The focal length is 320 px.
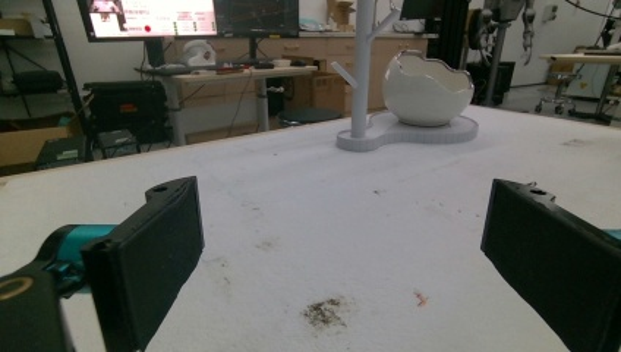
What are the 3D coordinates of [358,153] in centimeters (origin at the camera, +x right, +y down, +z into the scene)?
(6.1, -2.9, 41.1)

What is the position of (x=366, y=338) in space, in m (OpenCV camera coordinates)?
(0.027, 0.079, 0.154)

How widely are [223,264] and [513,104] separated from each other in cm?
433.4

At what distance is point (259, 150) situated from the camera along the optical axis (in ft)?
1.38

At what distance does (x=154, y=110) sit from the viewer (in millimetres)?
2058

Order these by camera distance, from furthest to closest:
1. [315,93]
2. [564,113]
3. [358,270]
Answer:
[564,113] > [315,93] > [358,270]

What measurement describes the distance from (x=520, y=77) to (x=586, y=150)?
432.5cm

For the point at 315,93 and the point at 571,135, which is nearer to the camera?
the point at 571,135

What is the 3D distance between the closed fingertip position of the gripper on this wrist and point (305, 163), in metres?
0.26

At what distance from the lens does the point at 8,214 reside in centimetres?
26.3

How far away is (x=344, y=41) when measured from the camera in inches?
108.50

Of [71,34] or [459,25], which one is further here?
[71,34]

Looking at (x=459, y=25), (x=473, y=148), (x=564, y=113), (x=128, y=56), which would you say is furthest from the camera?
(x=564, y=113)

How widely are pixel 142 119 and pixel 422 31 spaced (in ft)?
8.69

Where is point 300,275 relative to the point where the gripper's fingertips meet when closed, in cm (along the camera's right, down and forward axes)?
(-1.6, 5.4, 8.3)

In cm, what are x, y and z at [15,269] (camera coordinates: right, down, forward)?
(-18.7, 5.9, 20.1)

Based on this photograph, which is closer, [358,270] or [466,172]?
[358,270]

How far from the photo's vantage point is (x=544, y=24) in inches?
144.76

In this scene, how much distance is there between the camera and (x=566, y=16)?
11.809ft

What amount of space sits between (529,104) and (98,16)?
4.21m

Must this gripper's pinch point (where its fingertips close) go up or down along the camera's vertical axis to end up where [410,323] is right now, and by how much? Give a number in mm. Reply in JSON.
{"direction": "down", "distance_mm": 68}

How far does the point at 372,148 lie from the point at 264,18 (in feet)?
5.50

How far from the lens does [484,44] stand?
3260 mm

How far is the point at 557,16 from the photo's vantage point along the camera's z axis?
361.8cm

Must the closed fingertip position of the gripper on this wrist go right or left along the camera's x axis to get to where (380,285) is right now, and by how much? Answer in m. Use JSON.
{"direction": "right", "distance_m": 0.031}

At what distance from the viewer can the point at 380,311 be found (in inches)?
6.68

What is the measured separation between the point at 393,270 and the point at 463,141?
0.32m
